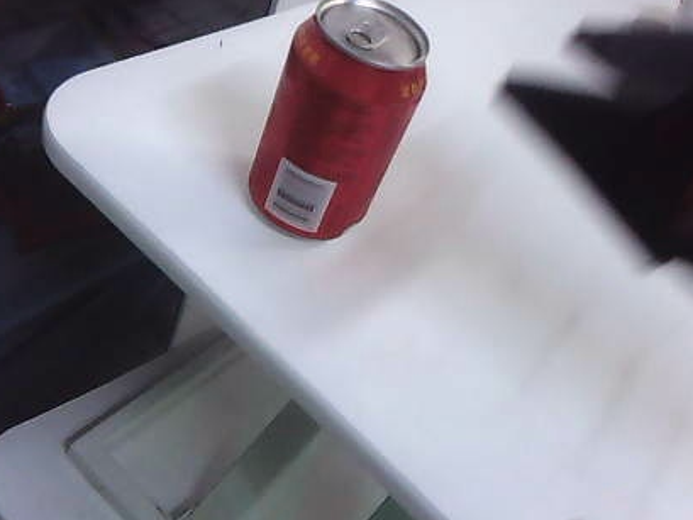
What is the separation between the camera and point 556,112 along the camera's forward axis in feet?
0.87

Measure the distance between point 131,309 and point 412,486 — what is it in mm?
543

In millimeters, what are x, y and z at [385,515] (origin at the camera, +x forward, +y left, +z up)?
(636, -32, -209)

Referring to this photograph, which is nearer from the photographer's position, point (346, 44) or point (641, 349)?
point (346, 44)

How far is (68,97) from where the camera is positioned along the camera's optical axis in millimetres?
409

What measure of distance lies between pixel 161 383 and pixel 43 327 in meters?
0.13

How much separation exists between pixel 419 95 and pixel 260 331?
0.428 ft

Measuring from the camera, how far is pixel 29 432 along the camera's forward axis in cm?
69.4

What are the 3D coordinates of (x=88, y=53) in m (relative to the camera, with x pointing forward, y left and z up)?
(0.471, 0.158, 0.127)

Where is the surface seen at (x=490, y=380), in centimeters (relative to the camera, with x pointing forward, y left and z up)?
(37.6, -7.0, -5.8)

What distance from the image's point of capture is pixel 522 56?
2.018 ft

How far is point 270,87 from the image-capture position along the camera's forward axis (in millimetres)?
475

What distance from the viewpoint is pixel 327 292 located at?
380mm

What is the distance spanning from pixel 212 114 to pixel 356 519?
1.420 feet

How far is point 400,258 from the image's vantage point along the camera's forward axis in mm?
413

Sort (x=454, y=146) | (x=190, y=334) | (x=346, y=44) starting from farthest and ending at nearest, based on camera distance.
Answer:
(x=190, y=334) → (x=454, y=146) → (x=346, y=44)

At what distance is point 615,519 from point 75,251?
0.49 meters

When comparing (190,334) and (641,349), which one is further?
(190,334)

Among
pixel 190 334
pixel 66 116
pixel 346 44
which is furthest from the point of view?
pixel 190 334

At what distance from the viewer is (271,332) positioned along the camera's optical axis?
35.3cm

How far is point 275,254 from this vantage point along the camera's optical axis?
1.259ft

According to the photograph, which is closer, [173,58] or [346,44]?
[346,44]

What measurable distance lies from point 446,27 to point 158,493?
0.47 m
